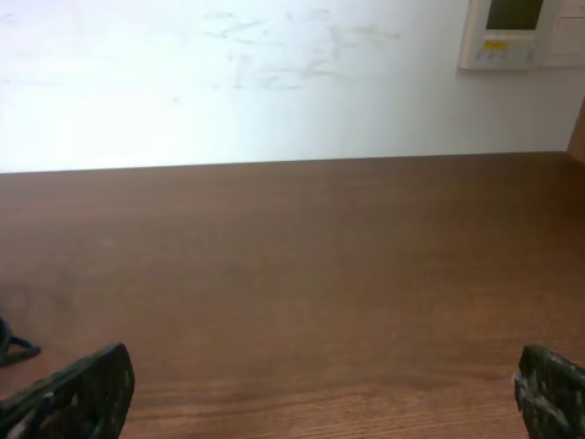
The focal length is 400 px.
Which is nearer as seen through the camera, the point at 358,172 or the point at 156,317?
the point at 156,317

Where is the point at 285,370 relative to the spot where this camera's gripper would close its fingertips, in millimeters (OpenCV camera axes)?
(-12, 79, 205)

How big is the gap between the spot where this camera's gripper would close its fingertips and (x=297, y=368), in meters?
0.22

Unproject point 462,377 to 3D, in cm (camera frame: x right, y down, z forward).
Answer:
(12.8, 11.9, 28.8)

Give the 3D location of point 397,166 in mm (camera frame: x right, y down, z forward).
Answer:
(170, -85, 625)

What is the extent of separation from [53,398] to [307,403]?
9.11 inches

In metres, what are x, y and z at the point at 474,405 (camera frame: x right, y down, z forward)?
(0.129, 0.131, 0.268)

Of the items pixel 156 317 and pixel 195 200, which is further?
pixel 195 200

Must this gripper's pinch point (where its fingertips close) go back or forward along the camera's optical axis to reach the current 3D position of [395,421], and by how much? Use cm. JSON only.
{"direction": "forward", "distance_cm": 16.6}

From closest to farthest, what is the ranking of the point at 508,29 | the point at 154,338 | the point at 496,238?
the point at 154,338 < the point at 496,238 < the point at 508,29

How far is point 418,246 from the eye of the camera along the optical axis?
1.424ft

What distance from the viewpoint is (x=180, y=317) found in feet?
1.15

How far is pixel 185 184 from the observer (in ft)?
1.87

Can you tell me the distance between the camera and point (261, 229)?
0.47 m

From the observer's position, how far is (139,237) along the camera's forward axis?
0.46 m

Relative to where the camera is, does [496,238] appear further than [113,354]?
Yes

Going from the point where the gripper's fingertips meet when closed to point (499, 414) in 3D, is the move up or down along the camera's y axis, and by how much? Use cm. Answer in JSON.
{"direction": "down", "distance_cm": 10.1}

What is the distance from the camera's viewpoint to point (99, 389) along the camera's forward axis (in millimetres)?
85

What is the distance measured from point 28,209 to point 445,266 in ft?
1.65

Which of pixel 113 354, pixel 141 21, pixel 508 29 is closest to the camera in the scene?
pixel 113 354

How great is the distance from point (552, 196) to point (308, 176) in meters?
0.35

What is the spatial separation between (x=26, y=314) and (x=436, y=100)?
23.36 inches

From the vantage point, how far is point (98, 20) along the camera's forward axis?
51.6 cm

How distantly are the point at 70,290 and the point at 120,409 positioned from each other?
1.097 ft

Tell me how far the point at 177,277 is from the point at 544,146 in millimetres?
666

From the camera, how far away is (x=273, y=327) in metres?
0.34

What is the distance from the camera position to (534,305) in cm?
35.2
